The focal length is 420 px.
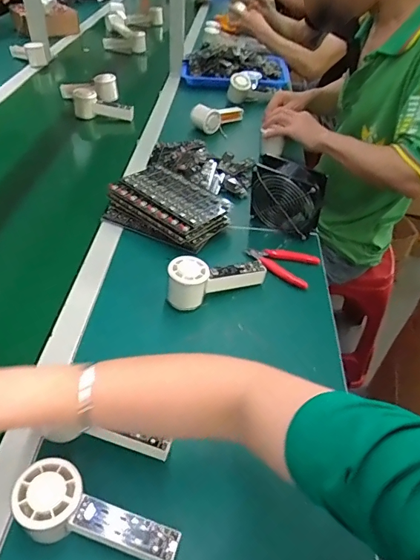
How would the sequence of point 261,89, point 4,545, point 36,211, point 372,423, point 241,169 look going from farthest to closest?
1. point 261,89
2. point 241,169
3. point 36,211
4. point 4,545
5. point 372,423

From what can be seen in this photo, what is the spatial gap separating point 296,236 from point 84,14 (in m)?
1.985

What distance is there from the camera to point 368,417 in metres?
0.287

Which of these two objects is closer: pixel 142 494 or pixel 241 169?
pixel 142 494

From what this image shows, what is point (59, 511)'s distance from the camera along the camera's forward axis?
35.5cm

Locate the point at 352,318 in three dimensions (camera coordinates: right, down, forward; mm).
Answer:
(525, 142, 1532)

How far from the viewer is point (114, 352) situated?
0.545 metres

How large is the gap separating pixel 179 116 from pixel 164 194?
564 millimetres

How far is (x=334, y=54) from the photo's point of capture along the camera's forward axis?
1.312m

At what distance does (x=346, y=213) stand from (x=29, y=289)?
0.722 meters

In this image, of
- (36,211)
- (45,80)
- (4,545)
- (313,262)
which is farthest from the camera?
(45,80)

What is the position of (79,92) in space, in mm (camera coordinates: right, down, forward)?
(-321, -463, 1027)

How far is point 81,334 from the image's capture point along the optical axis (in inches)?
22.13

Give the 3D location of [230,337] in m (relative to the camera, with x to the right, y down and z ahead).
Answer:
(0.029, 0.080, 0.583)

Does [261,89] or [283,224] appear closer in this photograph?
[283,224]

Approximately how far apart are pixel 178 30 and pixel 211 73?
0.164 meters

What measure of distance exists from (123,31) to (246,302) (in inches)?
52.70

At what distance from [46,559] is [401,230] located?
5.131ft

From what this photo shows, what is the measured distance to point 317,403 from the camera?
0.310 m

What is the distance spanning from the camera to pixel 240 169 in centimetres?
88.6

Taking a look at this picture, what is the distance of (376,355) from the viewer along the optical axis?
48.63 inches

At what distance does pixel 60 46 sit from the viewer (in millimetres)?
1512

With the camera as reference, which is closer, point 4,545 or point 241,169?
point 4,545
